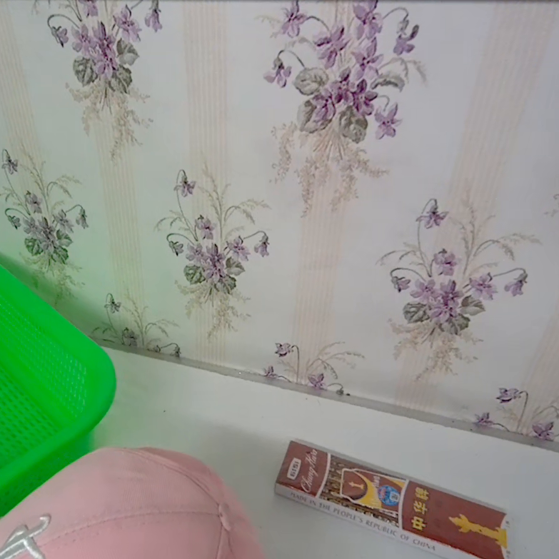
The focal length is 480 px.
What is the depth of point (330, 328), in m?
0.513
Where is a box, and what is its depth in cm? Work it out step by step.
Pixel: (428, 517)
Endpoints: (390, 536), (412, 479)
Apparent span = √((412 - 390)² + (536 - 479)²) = 61 px
True span ≈ 5.1 cm
Distance = focal length · true span / apparent span = 480 · 5.1 / 61 = 40.1 cm
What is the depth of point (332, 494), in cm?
41.6
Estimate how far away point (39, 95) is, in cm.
48.3
